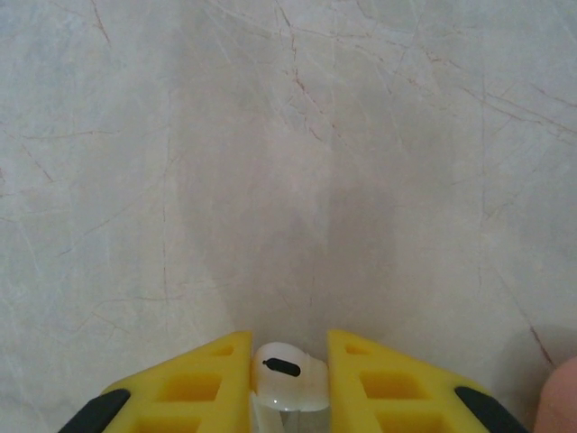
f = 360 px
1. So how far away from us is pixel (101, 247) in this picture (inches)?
approx. 4.1 in
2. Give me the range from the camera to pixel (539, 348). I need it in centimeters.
approx. 8.7 cm
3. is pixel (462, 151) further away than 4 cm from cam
yes
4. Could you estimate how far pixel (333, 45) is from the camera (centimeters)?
approx. 9.6 cm
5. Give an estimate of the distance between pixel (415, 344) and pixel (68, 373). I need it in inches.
approx. 4.0 in
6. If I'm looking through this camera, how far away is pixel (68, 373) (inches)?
approx. 4.1 in
